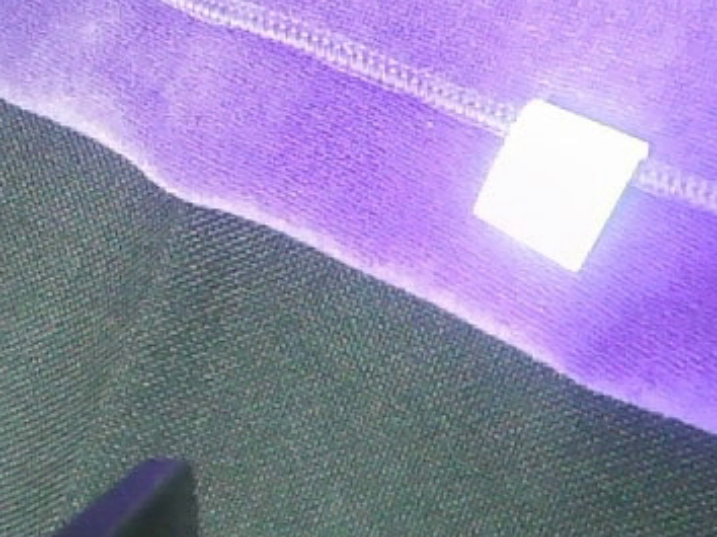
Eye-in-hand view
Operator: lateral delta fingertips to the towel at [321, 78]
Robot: Left 2.9 cm
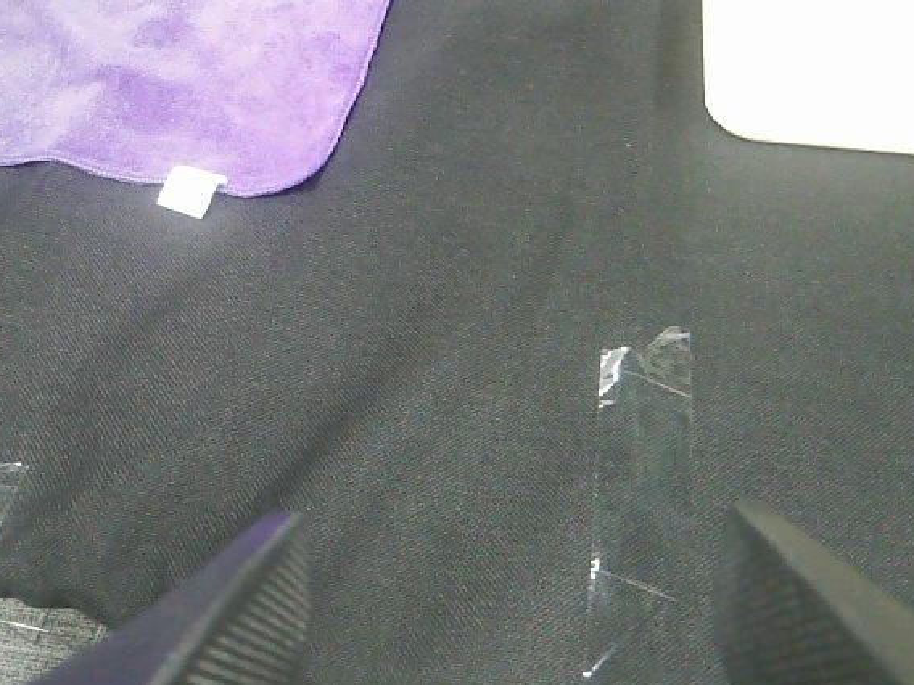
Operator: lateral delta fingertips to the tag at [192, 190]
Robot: Left 16.9 cm
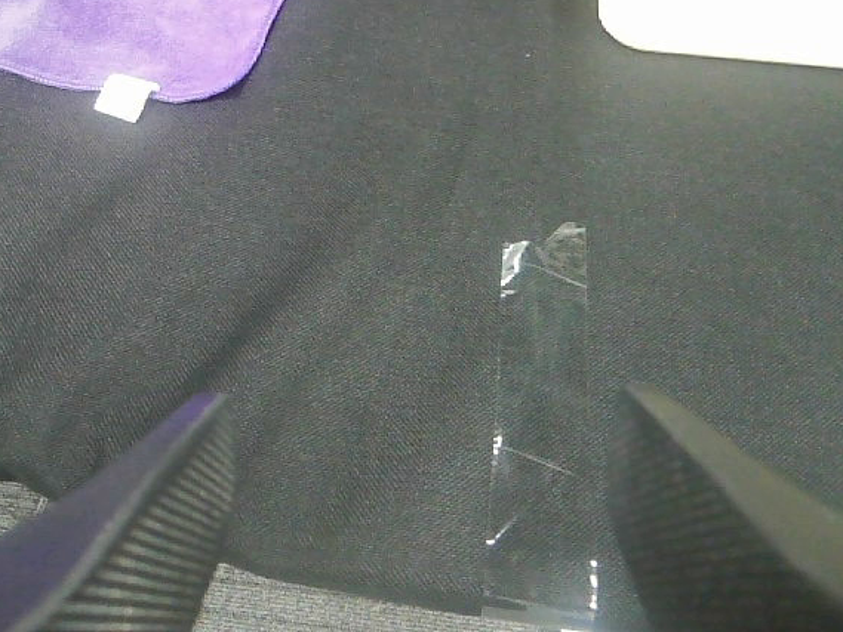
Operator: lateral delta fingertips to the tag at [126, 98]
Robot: Left 16.8 cm
